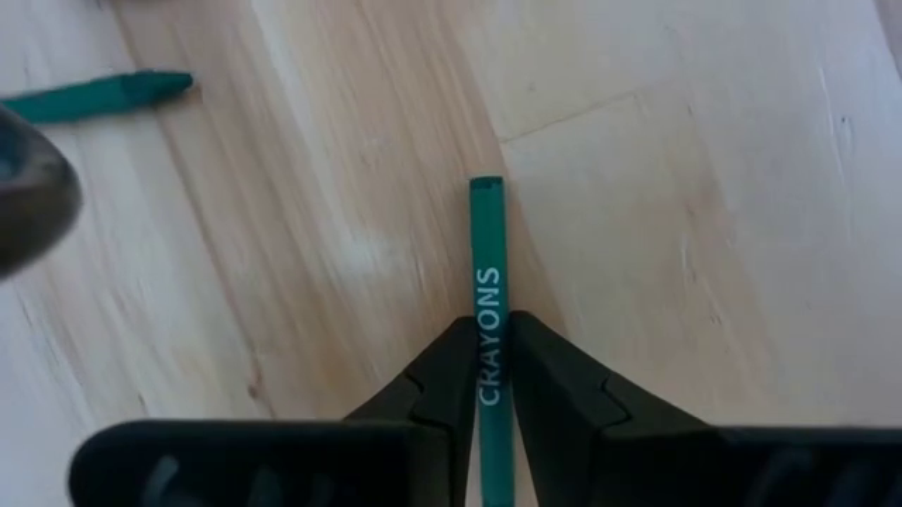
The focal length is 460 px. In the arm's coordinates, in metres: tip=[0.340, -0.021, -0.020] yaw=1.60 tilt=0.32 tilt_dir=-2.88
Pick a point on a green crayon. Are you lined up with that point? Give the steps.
Green crayon: pixel (485, 282)
Spot straight below the gripper: (496, 338)
Error right in the picture ≈ -0.003 m
Error up in the picture ≈ 0.014 m
Picture right, in the arm's axes = (cos(yaw), sin(yaw)) = (cos(1.60), sin(1.60)) = (-0.029, 1.000)
Picture up, in the arm's axes = (-sin(yaw), cos(yaw)) = (-1.000, -0.029)
Move = error right · picture right + error up · picture up = -0.003 · (-0.029, 1.000) + 0.014 · (-1.000, -0.029) = (-0.014, -0.003) m
Goal = tip + move = (0.340, -0.021) + (-0.014, -0.003) = (0.326, -0.024) m
Distance to move = √((-0.014)² + (-0.003)²) = 0.014 m
Lined up (within 0.02 m)? 0.014 < 0.02, so yes
